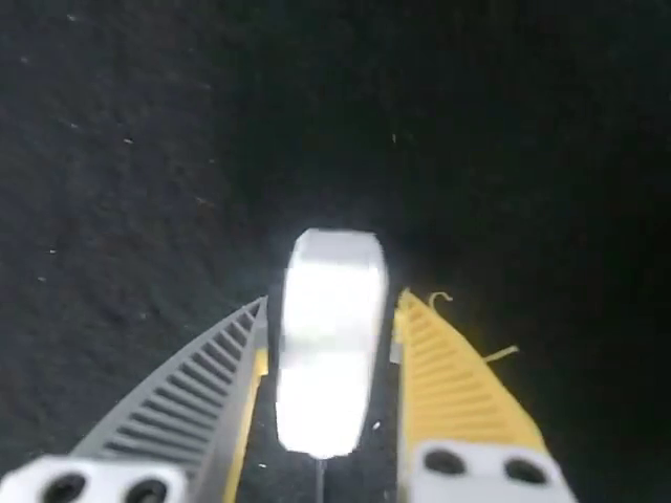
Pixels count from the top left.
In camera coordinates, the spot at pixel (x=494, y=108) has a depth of 12.2 cm.
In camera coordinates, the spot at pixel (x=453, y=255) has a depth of 13.3 cm.
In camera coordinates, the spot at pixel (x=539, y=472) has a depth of 7.4 cm.
